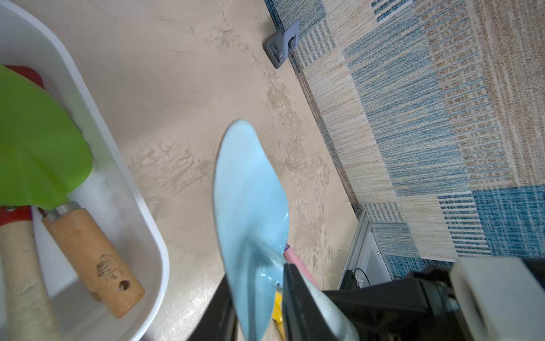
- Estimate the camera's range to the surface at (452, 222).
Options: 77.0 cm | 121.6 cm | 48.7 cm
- 48.7 cm
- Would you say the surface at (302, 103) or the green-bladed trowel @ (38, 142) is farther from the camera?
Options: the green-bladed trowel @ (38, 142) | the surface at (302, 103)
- the surface at (302, 103)
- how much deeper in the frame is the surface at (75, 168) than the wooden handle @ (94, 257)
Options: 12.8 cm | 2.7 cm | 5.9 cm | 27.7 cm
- 2.7 cm
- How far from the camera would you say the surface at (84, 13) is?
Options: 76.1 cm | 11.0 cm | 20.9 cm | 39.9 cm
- 20.9 cm
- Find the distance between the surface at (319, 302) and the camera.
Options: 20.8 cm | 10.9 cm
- 10.9 cm
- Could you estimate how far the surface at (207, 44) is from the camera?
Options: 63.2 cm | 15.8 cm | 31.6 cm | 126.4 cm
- 31.6 cm
